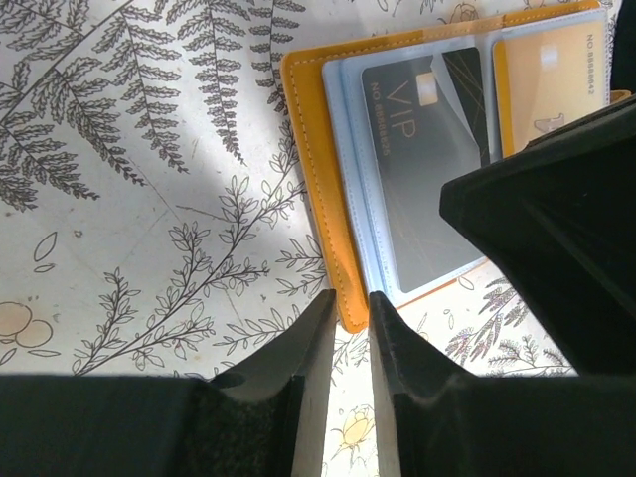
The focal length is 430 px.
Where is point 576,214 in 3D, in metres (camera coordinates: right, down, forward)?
(0.056, -0.005, 0.087)

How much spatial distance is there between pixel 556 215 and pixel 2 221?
0.456 feet

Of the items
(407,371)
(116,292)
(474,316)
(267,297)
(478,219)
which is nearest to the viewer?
(407,371)

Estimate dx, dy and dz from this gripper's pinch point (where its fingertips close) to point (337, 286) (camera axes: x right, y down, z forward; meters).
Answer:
(-0.005, -0.002, 0.012)

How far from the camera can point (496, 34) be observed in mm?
164

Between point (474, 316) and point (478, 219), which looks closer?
point (478, 219)

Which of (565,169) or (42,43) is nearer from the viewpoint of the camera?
(565,169)

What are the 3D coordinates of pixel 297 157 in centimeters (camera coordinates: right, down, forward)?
(-0.7, -2.8, 14.9)

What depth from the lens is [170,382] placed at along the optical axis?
0.113 feet

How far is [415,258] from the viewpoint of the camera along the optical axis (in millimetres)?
167

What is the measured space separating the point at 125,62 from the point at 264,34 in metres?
0.04

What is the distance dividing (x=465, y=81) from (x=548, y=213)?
0.09m

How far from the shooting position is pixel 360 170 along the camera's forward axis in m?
0.15

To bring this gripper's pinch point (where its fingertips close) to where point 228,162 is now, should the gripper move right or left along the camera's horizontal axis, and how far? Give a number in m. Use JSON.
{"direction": "left", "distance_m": 0.041}

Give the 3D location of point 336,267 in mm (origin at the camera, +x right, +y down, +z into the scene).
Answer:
(7, 11, 159)

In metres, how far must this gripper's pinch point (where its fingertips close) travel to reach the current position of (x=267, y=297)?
0.03

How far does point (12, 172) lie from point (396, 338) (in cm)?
10.7

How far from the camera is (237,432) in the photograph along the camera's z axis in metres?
0.04

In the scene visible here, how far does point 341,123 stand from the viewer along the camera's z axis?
14.2cm

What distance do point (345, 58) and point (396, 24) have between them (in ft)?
0.10

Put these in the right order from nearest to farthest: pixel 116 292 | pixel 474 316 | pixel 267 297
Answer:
pixel 116 292 → pixel 267 297 → pixel 474 316

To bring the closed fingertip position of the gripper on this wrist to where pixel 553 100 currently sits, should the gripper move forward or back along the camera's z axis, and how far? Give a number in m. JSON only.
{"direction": "forward", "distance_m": 0.027}

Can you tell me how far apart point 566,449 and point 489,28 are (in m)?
0.18

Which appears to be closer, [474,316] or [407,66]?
[407,66]

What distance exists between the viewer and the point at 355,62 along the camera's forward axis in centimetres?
14.0

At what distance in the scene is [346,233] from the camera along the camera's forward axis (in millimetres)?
156

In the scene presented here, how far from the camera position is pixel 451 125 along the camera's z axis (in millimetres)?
159
